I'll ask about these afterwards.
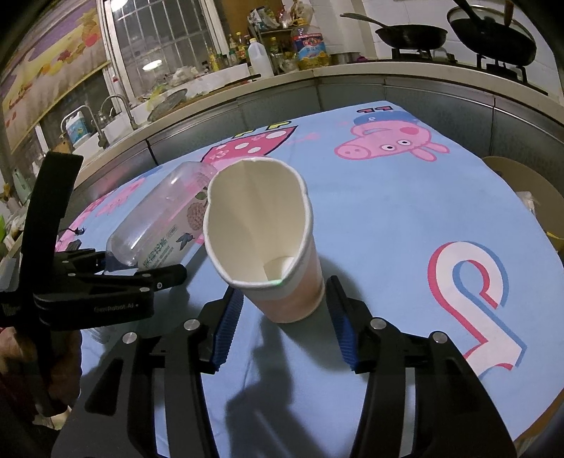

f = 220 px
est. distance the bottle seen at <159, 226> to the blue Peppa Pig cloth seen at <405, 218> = 205 mm.
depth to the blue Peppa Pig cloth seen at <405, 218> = 165 mm.
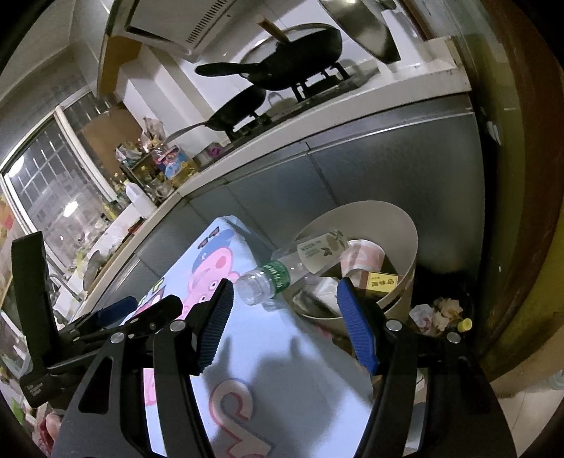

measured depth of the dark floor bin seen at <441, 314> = 477 mm.
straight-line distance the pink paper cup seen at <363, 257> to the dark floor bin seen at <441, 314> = 404 mm.
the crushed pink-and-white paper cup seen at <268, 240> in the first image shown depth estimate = 133 mm.
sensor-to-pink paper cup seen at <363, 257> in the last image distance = 345 mm.
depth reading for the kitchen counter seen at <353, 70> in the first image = 590 mm.
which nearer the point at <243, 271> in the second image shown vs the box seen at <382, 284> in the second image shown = The box seen at <382, 284> in the second image shown.
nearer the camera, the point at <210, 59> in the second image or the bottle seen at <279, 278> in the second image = The bottle seen at <279, 278> in the second image.
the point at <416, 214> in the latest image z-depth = 419 mm.
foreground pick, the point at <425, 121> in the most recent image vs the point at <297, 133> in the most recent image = The point at <425, 121> in the most recent image.
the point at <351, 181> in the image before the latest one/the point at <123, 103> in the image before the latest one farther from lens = The point at <123, 103> in the image before the latest one.
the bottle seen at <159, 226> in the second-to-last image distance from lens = 156 mm.
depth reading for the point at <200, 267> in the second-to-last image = 186 mm.
